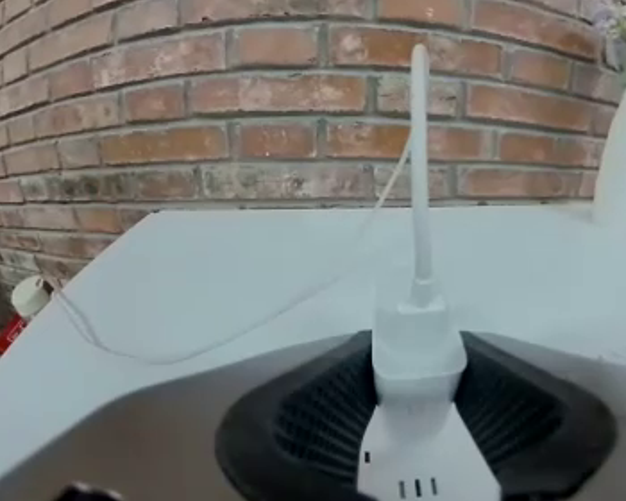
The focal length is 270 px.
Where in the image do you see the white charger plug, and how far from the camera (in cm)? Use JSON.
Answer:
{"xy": [421, 351], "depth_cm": 8.6}

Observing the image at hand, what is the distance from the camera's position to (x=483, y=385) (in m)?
0.073

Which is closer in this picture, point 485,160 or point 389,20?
point 389,20

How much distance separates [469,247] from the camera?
0.903 ft

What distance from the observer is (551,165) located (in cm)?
29.4

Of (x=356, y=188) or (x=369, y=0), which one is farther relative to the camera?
(x=356, y=188)

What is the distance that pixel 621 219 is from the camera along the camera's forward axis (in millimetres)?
224

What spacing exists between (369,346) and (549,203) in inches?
17.65

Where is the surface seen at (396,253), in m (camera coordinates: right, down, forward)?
(0.089, 0.005, 0.289)

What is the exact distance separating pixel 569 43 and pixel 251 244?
0.523m

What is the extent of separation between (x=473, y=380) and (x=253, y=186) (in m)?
0.370

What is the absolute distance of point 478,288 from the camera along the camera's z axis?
0.222 metres

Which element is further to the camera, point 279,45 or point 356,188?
point 356,188

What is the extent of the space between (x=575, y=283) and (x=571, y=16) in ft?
1.257

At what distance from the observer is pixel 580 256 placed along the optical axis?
0.217 m

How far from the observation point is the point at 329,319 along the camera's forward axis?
0.757 ft

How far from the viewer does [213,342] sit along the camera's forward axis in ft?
0.745

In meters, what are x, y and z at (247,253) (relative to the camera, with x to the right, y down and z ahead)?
(-0.074, 0.004, 0.325)
